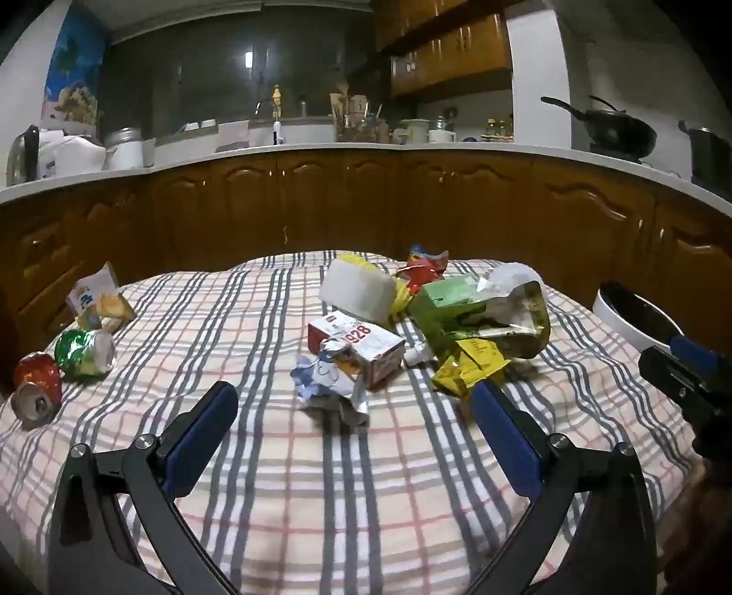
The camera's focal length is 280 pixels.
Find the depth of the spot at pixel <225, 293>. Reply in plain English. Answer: Seen from the camera, the spot at pixel <225, 293> lies at a depth of 40.6 centimetres.
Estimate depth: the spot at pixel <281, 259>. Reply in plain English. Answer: The image puts the spot at pixel <281, 259> at a depth of 69.3 centimetres.
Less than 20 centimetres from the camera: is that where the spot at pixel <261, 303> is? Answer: no
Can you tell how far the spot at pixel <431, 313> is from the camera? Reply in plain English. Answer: The camera depth at the spot at pixel <431, 313> is 25.8 centimetres.
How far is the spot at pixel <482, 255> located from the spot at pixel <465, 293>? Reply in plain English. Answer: The Euclidean distance from the spot at pixel <482, 255> to the spot at pixel <465, 293> measures 87.1 centimetres.
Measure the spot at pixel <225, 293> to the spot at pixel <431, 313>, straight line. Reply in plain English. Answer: The real-world distance between the spot at pixel <225, 293> and the spot at pixel <431, 313> is approximately 30.8 centimetres.
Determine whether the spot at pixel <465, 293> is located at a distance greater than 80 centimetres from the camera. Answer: no
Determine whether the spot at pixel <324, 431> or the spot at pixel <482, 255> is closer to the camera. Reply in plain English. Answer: Out of the spot at pixel <324, 431> and the spot at pixel <482, 255>, closest to the camera is the spot at pixel <324, 431>.
